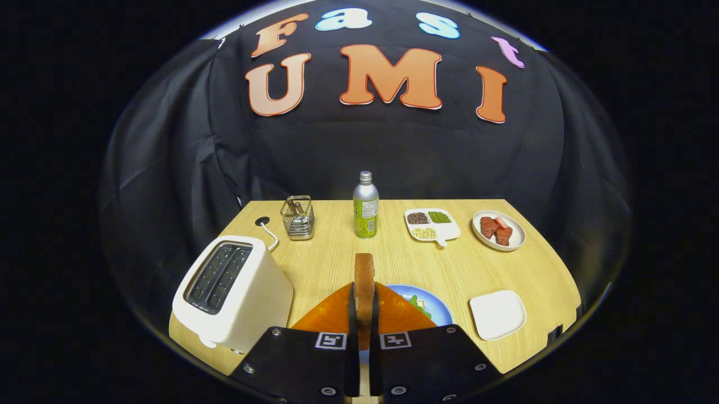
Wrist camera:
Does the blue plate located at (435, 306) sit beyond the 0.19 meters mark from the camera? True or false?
true

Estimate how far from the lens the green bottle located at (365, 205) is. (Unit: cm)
44.0 centimeters

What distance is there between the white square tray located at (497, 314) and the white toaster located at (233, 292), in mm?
463 millimeters

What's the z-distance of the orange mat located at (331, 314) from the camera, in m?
0.091 meters

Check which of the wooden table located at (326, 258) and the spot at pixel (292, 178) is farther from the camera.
the spot at pixel (292, 178)

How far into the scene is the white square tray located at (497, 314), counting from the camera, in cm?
23.9 centimeters

